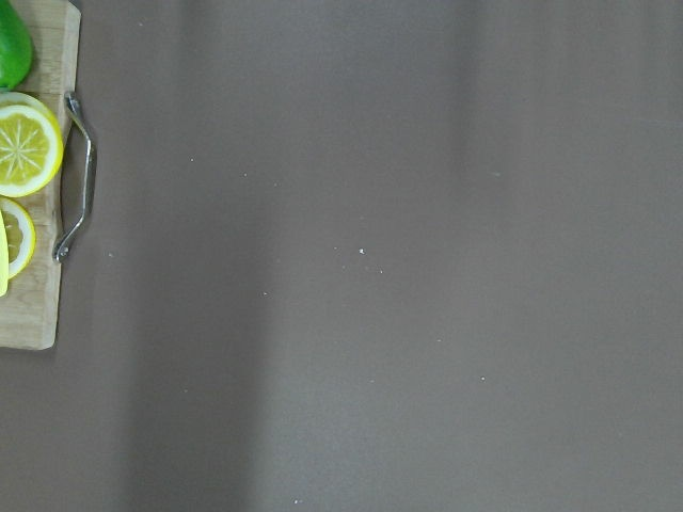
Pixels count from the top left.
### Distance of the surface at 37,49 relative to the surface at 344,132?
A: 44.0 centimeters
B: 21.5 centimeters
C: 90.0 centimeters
B

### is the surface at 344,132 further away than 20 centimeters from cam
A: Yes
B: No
A

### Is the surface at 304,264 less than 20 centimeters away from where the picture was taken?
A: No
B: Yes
A

